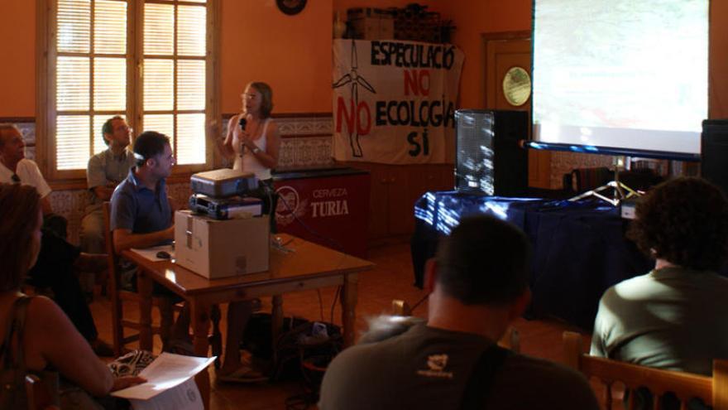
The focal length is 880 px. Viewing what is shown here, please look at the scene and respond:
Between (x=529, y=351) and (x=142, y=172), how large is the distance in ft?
7.79

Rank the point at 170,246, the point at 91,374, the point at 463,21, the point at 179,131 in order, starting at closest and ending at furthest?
1. the point at 91,374
2. the point at 170,246
3. the point at 179,131
4. the point at 463,21

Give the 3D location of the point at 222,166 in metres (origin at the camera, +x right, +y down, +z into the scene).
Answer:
(-1.13, -0.31, 7.06)

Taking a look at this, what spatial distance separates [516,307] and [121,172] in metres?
5.11

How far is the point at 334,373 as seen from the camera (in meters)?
1.58

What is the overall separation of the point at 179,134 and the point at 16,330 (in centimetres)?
465

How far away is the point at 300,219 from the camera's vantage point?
699cm

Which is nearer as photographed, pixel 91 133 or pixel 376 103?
pixel 91 133

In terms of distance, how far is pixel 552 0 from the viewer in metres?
6.16

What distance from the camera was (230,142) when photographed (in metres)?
6.13

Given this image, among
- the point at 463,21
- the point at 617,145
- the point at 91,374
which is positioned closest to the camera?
the point at 91,374

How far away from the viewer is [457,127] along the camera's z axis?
638 cm

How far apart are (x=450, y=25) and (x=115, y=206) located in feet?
16.5

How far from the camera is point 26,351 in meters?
2.32

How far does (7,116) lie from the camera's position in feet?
19.8

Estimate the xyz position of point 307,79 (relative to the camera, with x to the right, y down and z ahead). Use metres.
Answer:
(-0.48, -1.08, 7.52)

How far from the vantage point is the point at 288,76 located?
7.39 m

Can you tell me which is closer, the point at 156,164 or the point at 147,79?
the point at 156,164

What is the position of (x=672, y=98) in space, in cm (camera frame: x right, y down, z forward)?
(187, -65, 533)

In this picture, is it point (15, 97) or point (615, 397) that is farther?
point (15, 97)

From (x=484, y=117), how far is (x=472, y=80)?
2373mm

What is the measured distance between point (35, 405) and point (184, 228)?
1.85 metres

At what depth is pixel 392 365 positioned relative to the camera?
1.49m
